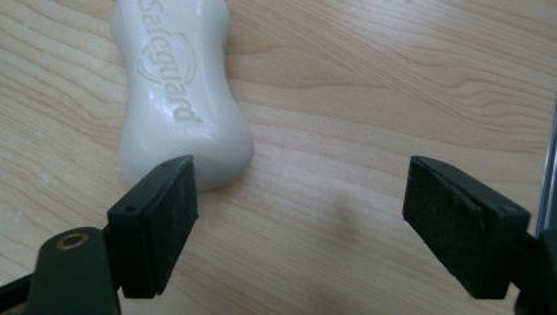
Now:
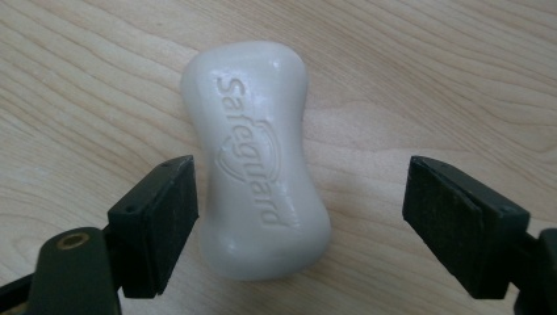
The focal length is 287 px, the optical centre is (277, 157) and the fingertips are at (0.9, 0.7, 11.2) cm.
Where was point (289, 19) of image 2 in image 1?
out of view
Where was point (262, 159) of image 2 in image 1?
[178, 64]
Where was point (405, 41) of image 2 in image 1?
out of view
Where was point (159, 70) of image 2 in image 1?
[97, 23]
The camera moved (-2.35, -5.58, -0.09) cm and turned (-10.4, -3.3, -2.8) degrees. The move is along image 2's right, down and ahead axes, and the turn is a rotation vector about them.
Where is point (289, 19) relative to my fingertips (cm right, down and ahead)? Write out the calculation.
Same point in image 1: out of view, so can't triangulate
Estimated depth ≈ 13.7 cm
Right of the camera = (x − centre x) × depth ÷ focal length = (289 − 277) × 13.7 ÷ 287 = 0.6 cm
Down from the camera = (y − centre y) × depth ÷ focal length = (19 − 157) × 13.7 ÷ 287 = -6.6 cm
From the fingertips = (right, down, depth) − fingertips = (0.6, -6.6, 13.7) − (0.9, 0.7, 11.2) = (-0.3, -7.3, 2.5) cm
Between the fingers? no
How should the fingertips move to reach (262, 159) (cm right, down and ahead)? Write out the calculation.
Same point in image 1: (178, 64)
Lens distortion: small
Corrected for the turn = (178, 64) rotated by (10.4, 3.3, 2.8) degrees = (195, 0)
Shift in y = 0 − 159 = -159 px
Pixels from centre = 0 − 157 = -157 px
Depth = (focal length × move down − pixels from centre × move ahead) ÷ shift = (287 × (-5.58) − (-157) × (-0.09)) ÷ (-159) = (-1601.46 − 14.13) ÷ (-159) = -1615.59 ÷ (-159) = 10.2 cm
Right of the camera = (x − centre x) × depth ÷ focal length = (262 − 277) × 10.2 ÷ 287 = -0.5 cm
Down from the camera = (y − centre y) × depth ÷ focal length = (159 − 157) × 10.2 ÷ 287 = 0.1 cm
From the fingertips = (right, down, depth) − fingertips = (-0.5, 0.1, 10.2) − (0.9, 0.7, 11.2) = (-1.4, -0.6, -1.0) cm
Between the fingers? yes
